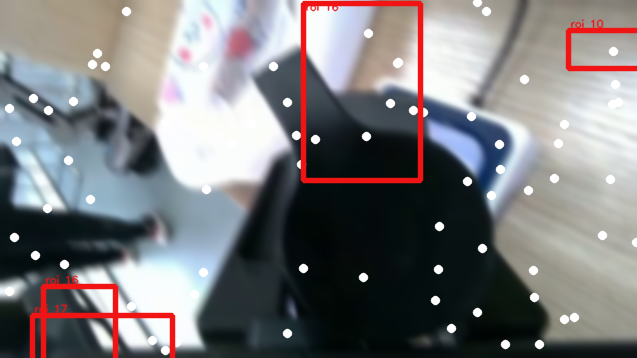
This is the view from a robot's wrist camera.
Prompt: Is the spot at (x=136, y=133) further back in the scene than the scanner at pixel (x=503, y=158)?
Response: Yes

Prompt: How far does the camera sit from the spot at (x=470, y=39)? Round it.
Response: From where the picture was taken, the spot at (x=470, y=39) is about 24 cm away.

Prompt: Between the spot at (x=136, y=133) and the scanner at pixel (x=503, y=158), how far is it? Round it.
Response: The spot at (x=136, y=133) lies at a distance from the scanner at pixel (x=503, y=158) of about 186 cm.

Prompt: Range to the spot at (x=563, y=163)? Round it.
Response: The image puts the spot at (x=563, y=163) at a depth of 20 cm.

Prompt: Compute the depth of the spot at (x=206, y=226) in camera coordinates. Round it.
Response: The spot at (x=206, y=226) has a depth from the camera of 155 cm.

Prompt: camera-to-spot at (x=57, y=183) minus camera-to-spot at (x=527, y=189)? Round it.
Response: The spot at (x=57, y=183) is farther from the camera than the spot at (x=527, y=189) by 253 cm.

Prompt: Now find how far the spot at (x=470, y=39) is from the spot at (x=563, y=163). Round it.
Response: Going straight from the spot at (x=563, y=163) to the spot at (x=470, y=39) covers 11 cm.

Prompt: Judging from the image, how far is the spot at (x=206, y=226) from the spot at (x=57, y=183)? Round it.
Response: The segment joining the spot at (x=206, y=226) and the spot at (x=57, y=183) has a length of 207 cm.

